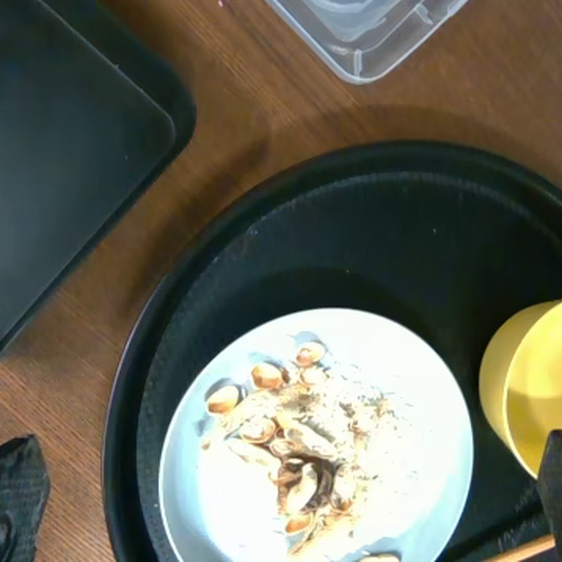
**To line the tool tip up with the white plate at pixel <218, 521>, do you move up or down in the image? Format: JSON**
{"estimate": "down"}

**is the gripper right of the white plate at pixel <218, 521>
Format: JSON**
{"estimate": true}

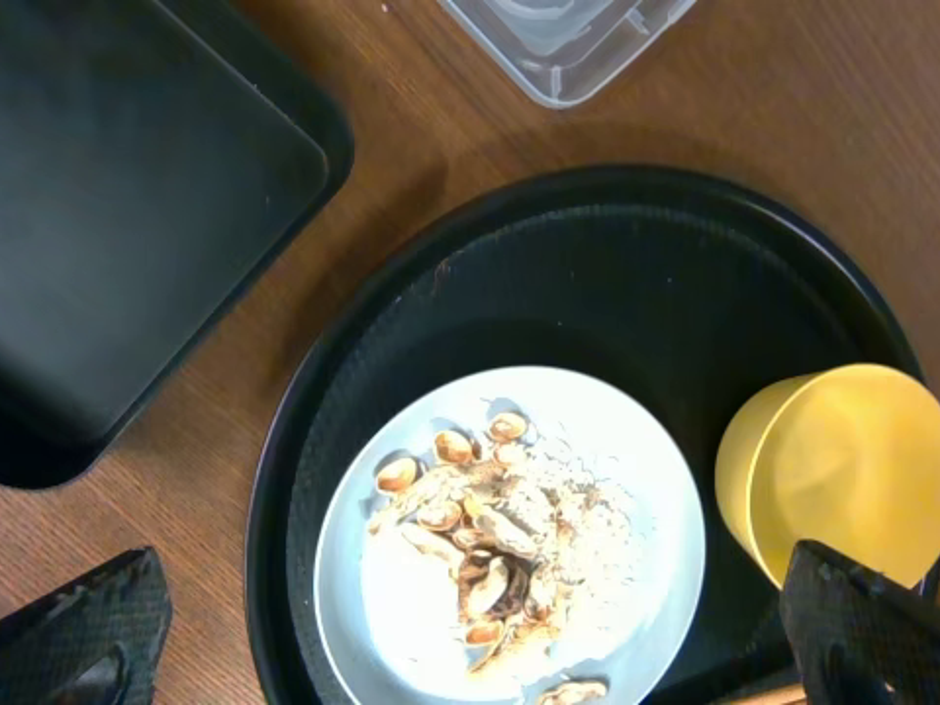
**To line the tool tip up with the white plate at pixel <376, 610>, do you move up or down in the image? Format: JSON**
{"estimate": "down"}

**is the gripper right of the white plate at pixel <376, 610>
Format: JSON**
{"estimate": true}

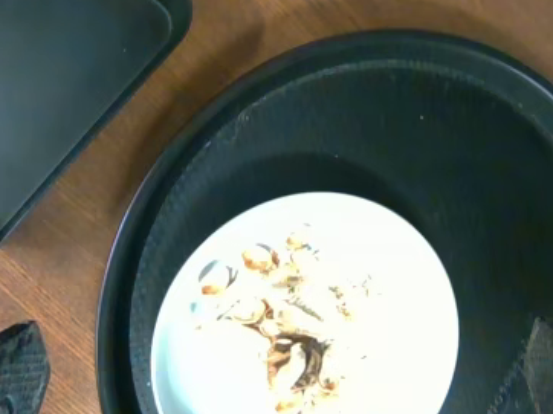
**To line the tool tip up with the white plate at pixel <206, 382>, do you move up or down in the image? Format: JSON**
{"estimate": "down"}

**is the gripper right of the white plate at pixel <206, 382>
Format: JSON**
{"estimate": true}

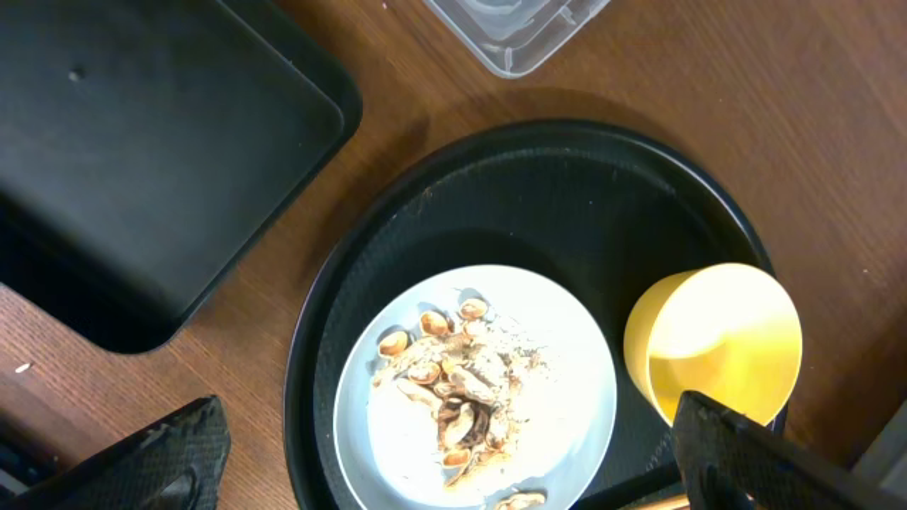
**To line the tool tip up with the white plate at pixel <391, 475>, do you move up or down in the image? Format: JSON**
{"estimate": "down"}

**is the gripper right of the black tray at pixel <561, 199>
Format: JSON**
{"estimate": false}

